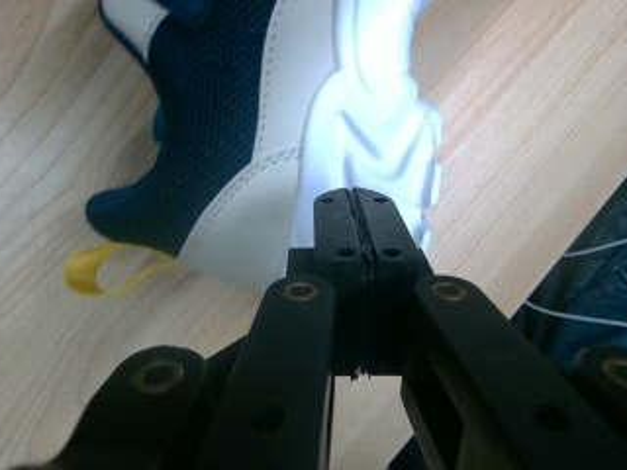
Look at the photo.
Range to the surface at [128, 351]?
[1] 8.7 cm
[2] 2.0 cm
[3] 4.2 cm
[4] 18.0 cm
4
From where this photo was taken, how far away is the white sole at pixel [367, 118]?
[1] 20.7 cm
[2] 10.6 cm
2
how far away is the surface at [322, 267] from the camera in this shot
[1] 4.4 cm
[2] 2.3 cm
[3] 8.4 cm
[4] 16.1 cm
3
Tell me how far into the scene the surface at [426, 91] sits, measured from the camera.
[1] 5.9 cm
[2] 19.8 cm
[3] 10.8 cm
2
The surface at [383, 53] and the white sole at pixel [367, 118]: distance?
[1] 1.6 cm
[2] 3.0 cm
1
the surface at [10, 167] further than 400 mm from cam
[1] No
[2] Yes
1
